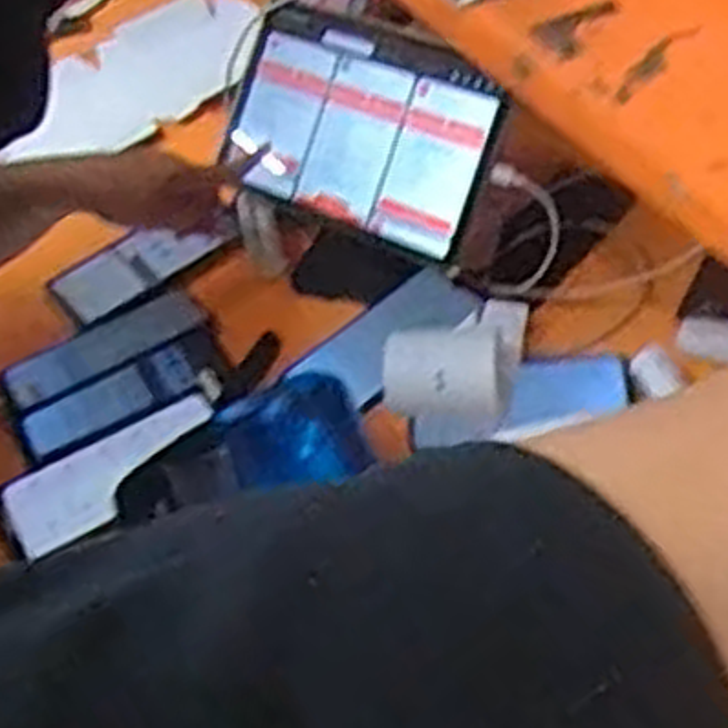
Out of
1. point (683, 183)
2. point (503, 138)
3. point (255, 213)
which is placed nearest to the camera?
point (683, 183)

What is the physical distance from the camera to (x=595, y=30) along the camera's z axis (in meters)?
0.599

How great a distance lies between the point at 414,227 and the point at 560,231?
120 millimetres

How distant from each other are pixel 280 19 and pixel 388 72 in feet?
0.339

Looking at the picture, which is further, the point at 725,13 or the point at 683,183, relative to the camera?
the point at 725,13

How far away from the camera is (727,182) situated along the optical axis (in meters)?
0.521

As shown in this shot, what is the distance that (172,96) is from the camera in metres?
1.214

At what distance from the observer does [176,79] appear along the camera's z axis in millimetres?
1214

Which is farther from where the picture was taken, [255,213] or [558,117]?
[255,213]

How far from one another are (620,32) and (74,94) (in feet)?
2.267

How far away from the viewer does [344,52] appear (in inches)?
40.30

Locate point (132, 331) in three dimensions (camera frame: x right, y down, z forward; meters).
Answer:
(-0.181, -0.027, 1.031)

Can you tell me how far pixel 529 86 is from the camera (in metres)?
0.588

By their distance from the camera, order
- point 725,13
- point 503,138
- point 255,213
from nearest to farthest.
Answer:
point 725,13, point 503,138, point 255,213

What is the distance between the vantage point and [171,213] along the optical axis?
104.1 centimetres

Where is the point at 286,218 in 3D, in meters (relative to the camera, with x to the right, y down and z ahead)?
(-0.063, -0.120, 1.060)

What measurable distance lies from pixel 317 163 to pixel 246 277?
0.113m

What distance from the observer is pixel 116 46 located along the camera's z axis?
1234 mm

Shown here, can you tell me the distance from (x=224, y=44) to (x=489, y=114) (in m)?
0.368

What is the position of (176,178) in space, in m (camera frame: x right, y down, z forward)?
(-0.148, -0.148, 1.026)

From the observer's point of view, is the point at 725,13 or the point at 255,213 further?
the point at 255,213

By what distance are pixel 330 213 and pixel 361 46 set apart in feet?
0.445

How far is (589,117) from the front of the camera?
57.0cm
